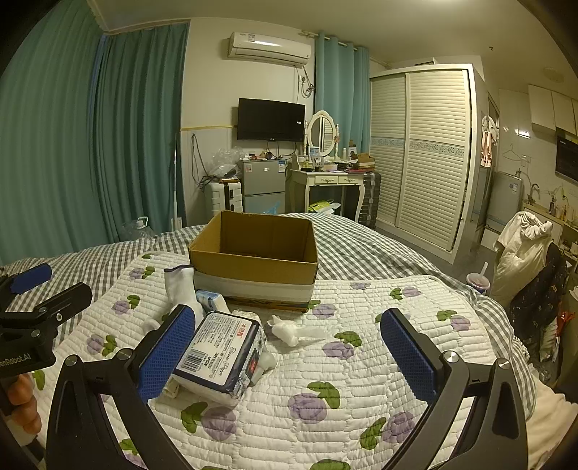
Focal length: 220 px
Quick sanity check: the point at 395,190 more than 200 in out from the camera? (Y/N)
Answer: N.
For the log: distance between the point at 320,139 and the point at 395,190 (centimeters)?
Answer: 105.5 cm.
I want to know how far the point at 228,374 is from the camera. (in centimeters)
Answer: 20.4 cm.
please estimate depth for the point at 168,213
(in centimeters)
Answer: 198.6 cm.
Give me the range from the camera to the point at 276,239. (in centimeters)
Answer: 52.0 cm.
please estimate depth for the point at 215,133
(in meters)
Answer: 1.875 m.
